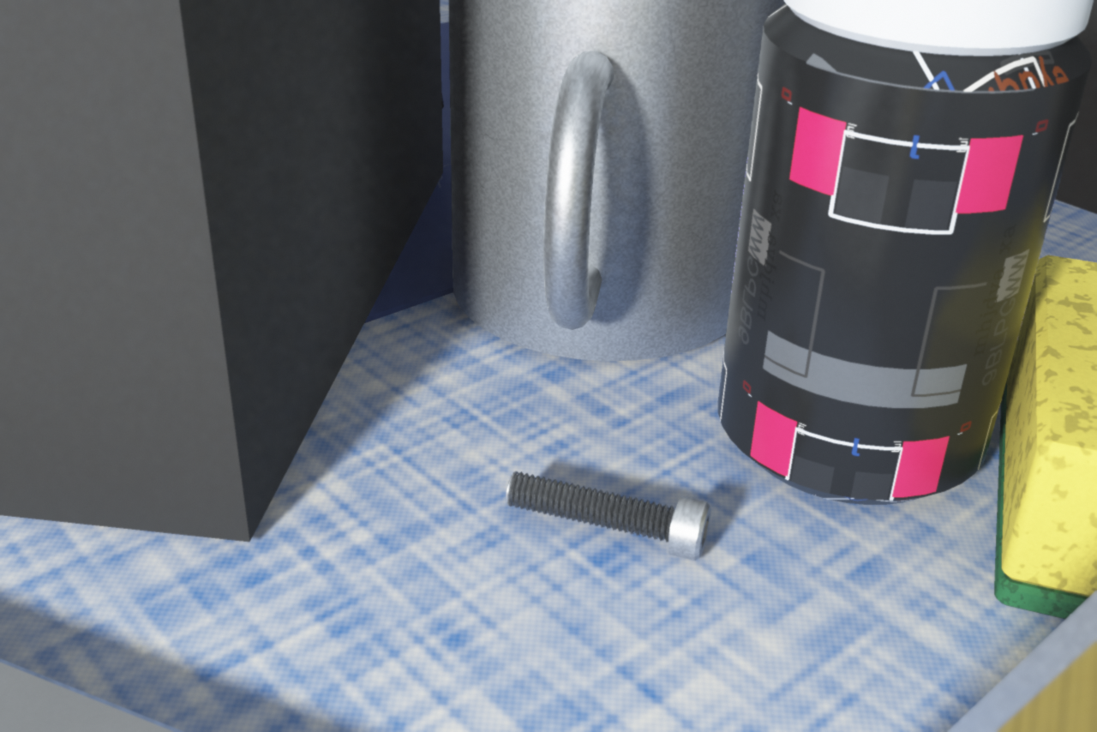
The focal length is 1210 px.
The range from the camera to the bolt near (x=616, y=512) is 25.3 cm.
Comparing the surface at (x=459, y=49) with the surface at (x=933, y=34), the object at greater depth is the surface at (x=459, y=49).
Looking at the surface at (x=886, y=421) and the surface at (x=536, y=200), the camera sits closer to the surface at (x=886, y=421).
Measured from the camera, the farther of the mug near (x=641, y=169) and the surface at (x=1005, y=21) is the mug near (x=641, y=169).
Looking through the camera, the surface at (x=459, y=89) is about 30.5 cm away.
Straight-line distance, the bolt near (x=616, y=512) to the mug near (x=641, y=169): 8.6 cm.
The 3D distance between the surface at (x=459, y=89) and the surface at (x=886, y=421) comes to 13.4 cm.
